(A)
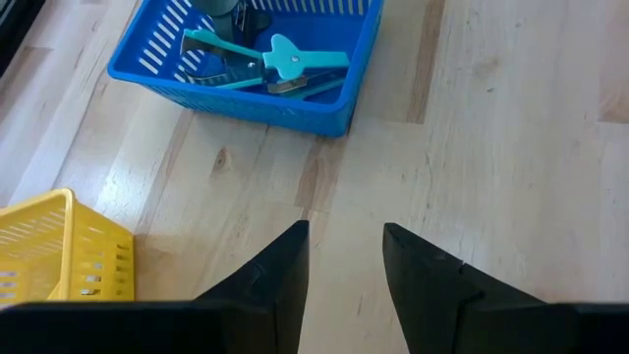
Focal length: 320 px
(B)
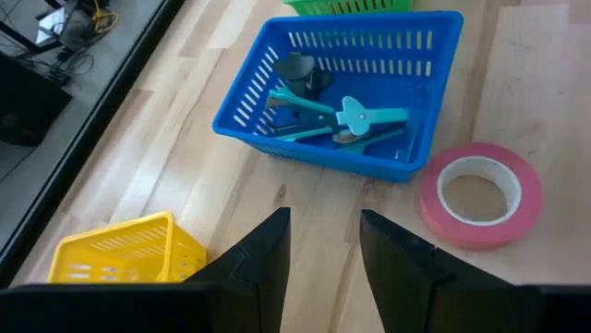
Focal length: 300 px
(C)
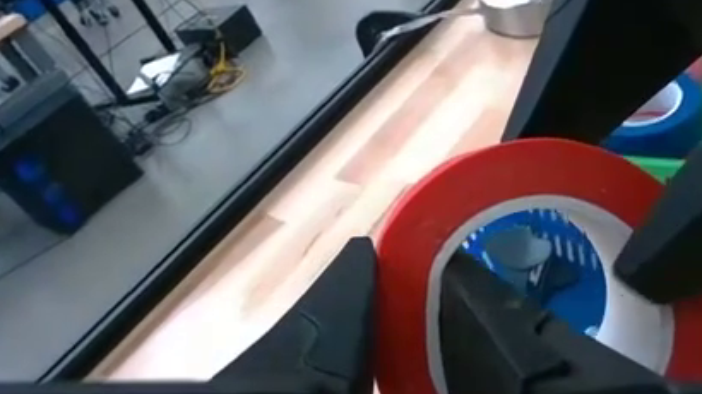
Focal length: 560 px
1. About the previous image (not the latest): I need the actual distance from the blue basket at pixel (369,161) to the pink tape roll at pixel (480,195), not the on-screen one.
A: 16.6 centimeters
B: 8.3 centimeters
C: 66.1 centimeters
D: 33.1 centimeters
B
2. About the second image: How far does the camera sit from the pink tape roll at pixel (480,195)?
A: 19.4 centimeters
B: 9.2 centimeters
A
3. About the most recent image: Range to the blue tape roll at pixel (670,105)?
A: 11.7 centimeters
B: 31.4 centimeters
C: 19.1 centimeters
B
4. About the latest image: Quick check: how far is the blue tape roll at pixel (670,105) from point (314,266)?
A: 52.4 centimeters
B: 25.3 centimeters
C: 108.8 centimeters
B
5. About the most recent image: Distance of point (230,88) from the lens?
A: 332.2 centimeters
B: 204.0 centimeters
A
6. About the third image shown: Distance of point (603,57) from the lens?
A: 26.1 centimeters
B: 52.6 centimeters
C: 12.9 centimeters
C
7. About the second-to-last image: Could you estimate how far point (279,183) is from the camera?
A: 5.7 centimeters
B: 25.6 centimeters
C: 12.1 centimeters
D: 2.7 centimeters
B
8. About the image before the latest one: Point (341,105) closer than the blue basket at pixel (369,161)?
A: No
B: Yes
A
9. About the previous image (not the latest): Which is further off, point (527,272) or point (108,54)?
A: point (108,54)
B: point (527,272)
A
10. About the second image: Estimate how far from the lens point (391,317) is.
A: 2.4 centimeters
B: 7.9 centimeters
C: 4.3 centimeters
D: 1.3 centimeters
B
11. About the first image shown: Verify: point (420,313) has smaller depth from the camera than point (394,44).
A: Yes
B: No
A
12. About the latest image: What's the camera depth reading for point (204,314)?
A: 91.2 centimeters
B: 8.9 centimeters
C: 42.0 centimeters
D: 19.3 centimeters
C
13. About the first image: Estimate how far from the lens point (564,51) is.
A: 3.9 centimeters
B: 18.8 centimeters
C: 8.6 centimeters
B
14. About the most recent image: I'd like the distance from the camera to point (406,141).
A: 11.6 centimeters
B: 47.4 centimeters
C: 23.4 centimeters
B
